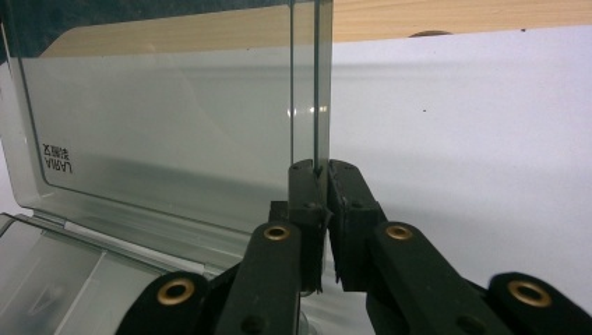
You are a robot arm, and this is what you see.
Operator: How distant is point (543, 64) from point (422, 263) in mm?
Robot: 175 mm or so.
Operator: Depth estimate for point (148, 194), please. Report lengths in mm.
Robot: Roughly 178 mm.
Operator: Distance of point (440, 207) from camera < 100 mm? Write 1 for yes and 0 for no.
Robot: 0
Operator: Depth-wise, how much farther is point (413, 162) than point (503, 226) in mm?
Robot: 29 mm, approximately.
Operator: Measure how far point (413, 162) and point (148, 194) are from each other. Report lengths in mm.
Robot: About 152 mm apart.
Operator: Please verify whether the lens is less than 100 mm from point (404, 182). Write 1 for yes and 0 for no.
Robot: 0
